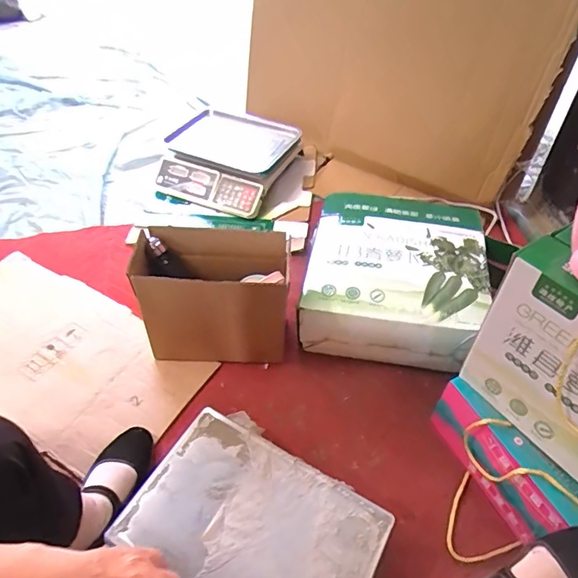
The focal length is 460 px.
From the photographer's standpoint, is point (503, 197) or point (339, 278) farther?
point (503, 197)

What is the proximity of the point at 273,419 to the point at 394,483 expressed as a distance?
9.19 inches

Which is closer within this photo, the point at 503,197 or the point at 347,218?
the point at 347,218

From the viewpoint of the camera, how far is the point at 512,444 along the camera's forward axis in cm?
68.3

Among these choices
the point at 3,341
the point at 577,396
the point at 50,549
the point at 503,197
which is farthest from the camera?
the point at 503,197

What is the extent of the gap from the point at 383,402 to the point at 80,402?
0.581 m

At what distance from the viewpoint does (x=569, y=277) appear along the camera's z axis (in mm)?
554

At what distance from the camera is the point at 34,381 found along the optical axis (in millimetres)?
924

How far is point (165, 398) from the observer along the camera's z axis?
88.6cm

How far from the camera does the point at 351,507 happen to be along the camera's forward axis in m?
0.657

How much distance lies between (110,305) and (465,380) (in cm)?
76.3

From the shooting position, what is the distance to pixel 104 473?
737 millimetres

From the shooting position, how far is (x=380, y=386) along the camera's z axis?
2.974 feet

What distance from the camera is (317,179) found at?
139.0cm

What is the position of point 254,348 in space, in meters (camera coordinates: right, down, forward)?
(-0.069, 0.120, 0.925)

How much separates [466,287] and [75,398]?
780 mm

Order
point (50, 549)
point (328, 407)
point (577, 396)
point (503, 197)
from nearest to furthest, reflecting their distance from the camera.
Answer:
point (50, 549) → point (577, 396) → point (328, 407) → point (503, 197)

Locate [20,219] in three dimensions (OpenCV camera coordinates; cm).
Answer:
(-75.4, -19.4, 129.7)

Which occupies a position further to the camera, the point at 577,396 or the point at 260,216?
the point at 260,216

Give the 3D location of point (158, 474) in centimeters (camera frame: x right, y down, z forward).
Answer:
(-19.3, 27.5, 68.4)

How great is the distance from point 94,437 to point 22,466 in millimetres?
468

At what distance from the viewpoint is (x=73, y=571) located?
30.3 centimetres

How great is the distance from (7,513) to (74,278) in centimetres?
80.1
